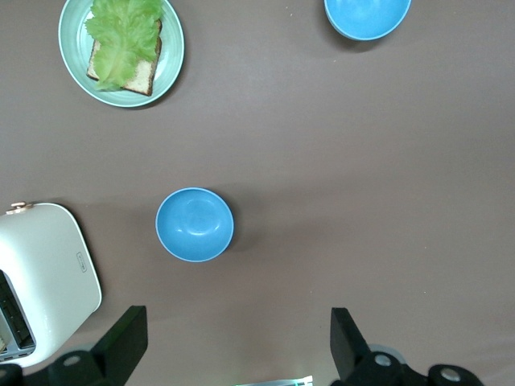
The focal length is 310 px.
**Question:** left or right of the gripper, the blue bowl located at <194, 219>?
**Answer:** Confirmed: left.

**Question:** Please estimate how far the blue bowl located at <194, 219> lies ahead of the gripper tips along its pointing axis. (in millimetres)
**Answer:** The blue bowl located at <194, 219>: 419 mm.

